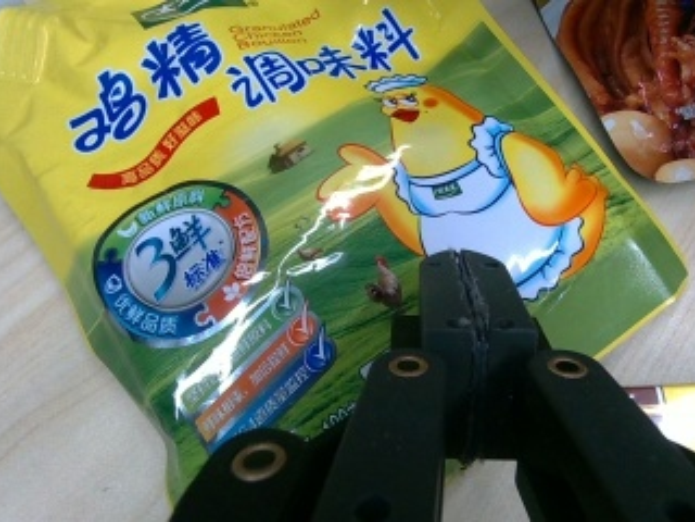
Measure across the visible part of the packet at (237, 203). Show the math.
Real size ≈ 14.6 cm
Endpoints: (53, 267), (552, 95)
Size in the image = √((552 - 53)² + (267 - 95)²) = 528 px
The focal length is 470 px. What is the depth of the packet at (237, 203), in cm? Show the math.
Depth = focal length · real size / size in the image = 470 · 14.6 / 528 = 13.0 cm
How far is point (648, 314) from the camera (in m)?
0.119
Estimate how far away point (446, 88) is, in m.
0.135
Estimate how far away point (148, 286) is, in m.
0.109
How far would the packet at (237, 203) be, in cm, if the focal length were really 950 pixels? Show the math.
Depth = focal length · real size / size in the image = 950 · 14.6 / 528 = 26.3 cm
